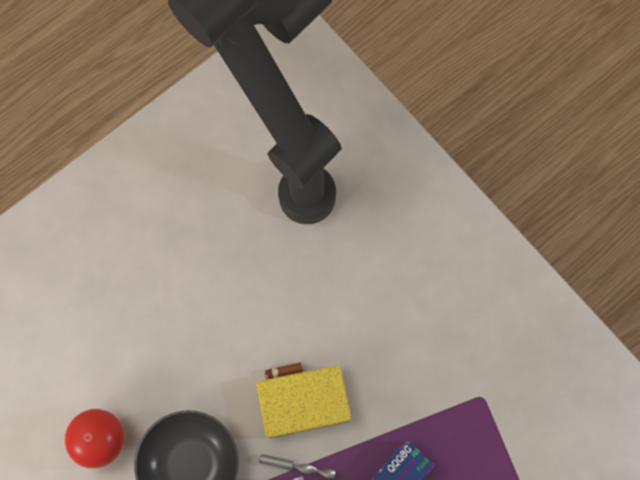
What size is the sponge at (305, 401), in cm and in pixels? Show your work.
Real size: about 11.1 cm
Edge pixels: (261, 410), (345, 393)
Size in the image = sqrt((345 - 261)^2 + (410 - 393)^2) = 86 px
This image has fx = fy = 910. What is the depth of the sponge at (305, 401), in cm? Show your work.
Depth = focal length * real size / size in the image = 910 * 11.1 / 86 = 117.5 cm
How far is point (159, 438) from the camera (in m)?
1.18
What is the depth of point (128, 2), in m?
2.09
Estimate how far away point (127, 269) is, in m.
1.25
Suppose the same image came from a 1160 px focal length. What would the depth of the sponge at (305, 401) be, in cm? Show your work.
Depth = focal length * real size / size in the image = 1160 * 11.1 / 86 = 149.7 cm
